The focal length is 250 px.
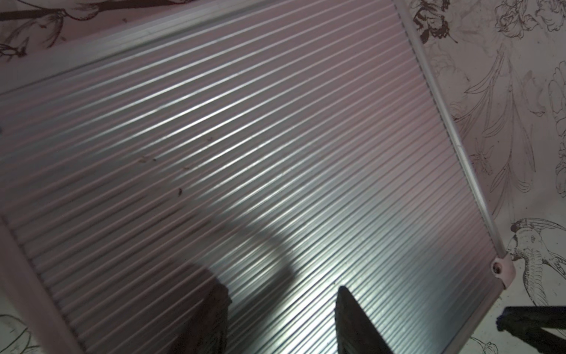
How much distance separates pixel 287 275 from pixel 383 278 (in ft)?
0.169

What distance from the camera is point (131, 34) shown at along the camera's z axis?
8.8cm

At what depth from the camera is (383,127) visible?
5.15 inches

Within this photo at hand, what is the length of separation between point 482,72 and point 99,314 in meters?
0.346

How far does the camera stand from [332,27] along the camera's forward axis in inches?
4.73

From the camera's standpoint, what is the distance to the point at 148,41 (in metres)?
0.091

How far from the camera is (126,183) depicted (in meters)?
0.087

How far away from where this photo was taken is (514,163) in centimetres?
27.2

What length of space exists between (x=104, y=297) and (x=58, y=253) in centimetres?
1.9

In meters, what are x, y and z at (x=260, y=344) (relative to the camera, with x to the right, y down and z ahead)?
(-0.009, 0.060, 0.103)

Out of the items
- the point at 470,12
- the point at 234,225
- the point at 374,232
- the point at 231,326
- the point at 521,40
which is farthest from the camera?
the point at 521,40

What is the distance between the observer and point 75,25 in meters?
0.130

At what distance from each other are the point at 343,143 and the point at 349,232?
3.9 centimetres

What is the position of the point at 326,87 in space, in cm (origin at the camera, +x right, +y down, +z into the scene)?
(2.1, -4.1, 11.8)

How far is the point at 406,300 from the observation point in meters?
0.132

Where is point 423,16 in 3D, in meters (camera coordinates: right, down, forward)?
(0.131, -0.140, 0.224)

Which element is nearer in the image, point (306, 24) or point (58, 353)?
point (58, 353)

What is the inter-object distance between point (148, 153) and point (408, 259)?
130mm

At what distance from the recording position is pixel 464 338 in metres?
0.148

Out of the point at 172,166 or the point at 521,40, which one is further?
the point at 521,40

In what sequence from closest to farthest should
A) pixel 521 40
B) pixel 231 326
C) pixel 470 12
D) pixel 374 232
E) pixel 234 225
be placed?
pixel 231 326 → pixel 234 225 → pixel 374 232 → pixel 470 12 → pixel 521 40

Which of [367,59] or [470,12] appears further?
[470,12]
